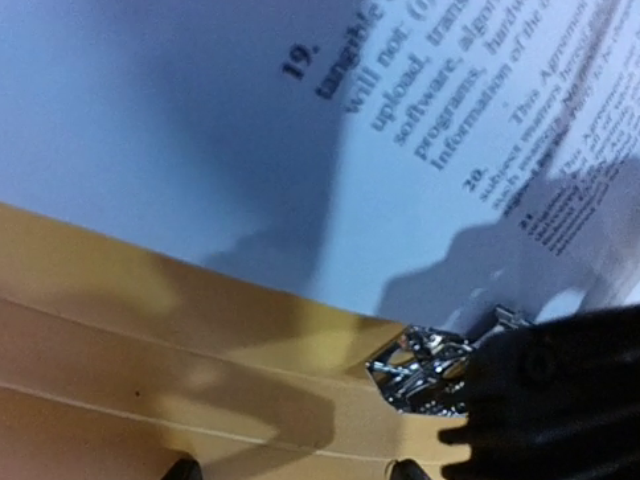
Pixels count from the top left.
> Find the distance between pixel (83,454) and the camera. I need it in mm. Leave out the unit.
75
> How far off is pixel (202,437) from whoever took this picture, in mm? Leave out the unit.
87
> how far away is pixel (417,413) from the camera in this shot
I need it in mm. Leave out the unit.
105
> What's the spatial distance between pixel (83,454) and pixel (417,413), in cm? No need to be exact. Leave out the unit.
8
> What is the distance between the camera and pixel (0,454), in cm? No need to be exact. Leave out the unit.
7
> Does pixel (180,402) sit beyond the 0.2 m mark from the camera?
Nope
